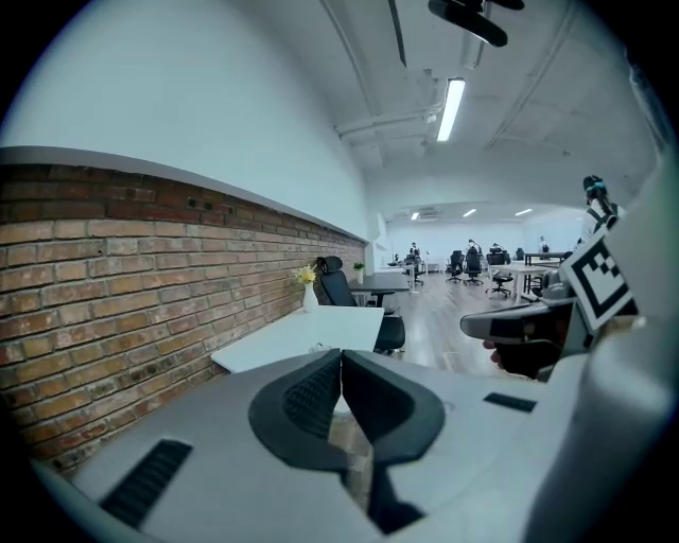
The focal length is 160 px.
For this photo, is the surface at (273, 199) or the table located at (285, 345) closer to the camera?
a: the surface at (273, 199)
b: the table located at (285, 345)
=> b: the table located at (285, 345)
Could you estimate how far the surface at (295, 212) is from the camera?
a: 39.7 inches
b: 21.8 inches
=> a: 39.7 inches
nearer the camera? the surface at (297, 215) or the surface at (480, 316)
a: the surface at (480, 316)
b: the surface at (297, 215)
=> a: the surface at (480, 316)
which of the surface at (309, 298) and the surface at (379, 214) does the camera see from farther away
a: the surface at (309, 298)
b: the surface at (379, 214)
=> b: the surface at (379, 214)
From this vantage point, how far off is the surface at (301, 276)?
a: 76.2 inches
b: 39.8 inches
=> b: 39.8 inches
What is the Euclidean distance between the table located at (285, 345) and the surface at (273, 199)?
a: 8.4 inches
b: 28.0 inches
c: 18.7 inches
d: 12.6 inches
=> b: 28.0 inches
